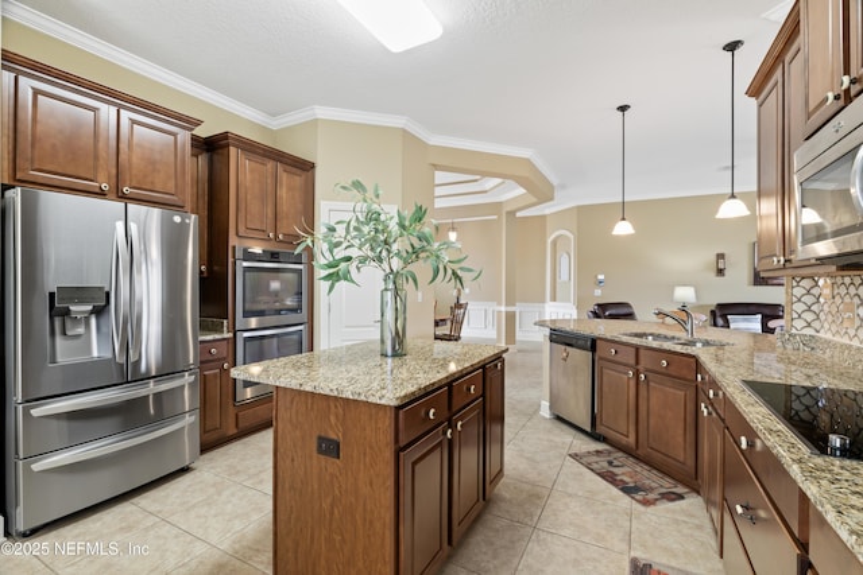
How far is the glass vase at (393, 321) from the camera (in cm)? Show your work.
Edge pixels: (393, 275), (393, 357)
True size: about 40.4 cm
Size in the image = 357 - 275 = 82 px
Focal length: about 390 px
Distance from the camera = focal length * true size / size in the image = 390 * 40.4 / 82 = 192.1 cm
